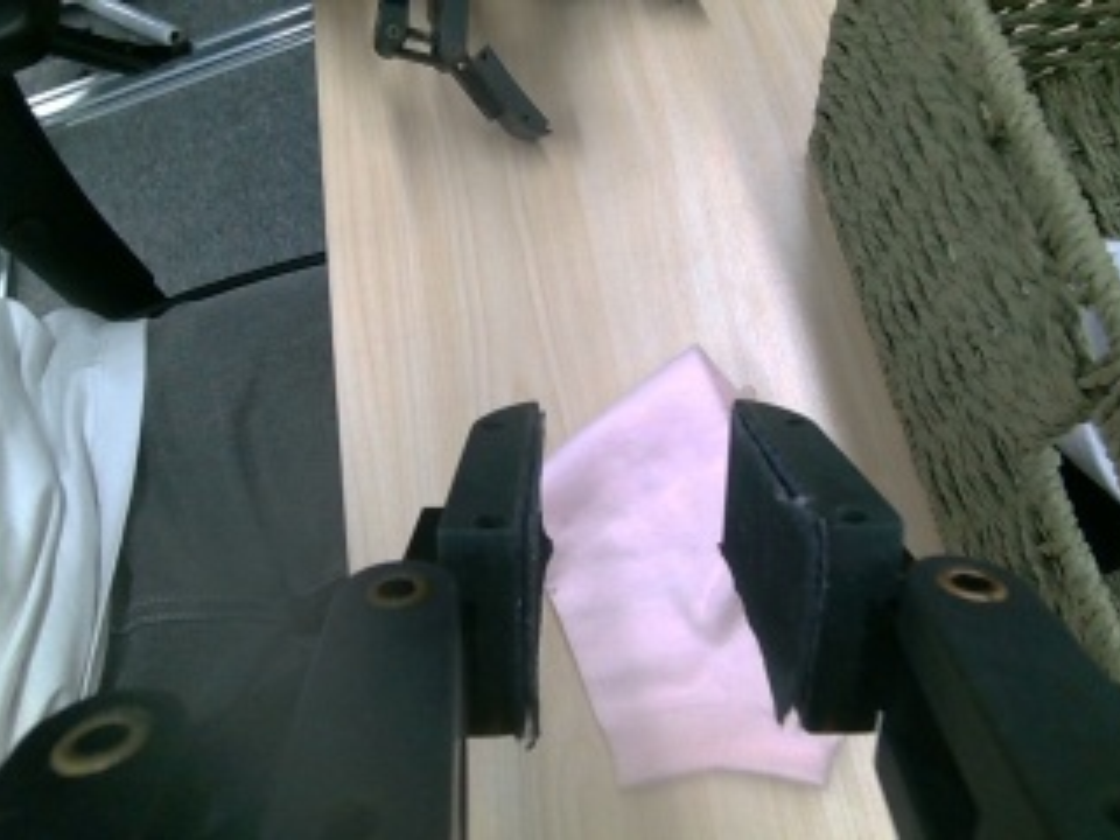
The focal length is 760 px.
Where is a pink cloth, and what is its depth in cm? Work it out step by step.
Location: (638, 586)
Opposite edges: (614, 406), (722, 768)
Apparent size = sqrt((722 - 614)^2 + (768 - 406)^2) = 378 px
True size ≈ 12.0 cm
Distance from the camera = focal length * true size / apparent size = 760 * 12.0 / 378 = 24.1 cm
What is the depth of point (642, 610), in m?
0.24
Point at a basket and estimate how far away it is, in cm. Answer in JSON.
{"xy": [1027, 113], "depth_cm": 14.7}
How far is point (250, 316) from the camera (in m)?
0.40
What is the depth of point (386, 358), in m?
0.29
